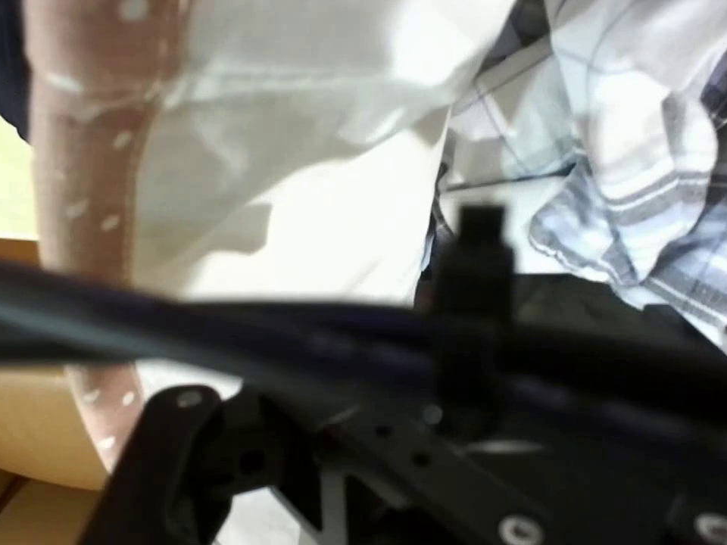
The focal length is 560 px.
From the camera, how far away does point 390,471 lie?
0.083 metres

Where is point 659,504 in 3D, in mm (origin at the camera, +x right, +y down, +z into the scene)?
(45, 35, 82)

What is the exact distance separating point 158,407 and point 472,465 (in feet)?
0.195

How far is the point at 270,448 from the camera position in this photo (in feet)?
0.376

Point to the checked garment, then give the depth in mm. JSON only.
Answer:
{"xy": [686, 175], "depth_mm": 192}

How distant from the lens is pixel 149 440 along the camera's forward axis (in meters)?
0.098

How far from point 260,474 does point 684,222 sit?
176 mm

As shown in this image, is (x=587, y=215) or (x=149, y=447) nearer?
(x=149, y=447)

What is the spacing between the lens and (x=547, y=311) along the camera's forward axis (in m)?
0.313

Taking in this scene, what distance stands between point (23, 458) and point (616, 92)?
4.853 ft

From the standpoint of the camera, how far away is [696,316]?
22.1cm

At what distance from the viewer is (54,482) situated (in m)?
1.373

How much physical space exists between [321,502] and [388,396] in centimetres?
3.2

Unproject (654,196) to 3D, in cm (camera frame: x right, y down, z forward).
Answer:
(10.4, -2.7, 19.4)

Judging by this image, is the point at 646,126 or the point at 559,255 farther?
the point at 559,255

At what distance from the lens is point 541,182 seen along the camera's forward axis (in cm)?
24.7

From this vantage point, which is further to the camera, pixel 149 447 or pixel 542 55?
pixel 542 55

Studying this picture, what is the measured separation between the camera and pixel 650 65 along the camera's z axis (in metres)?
0.172
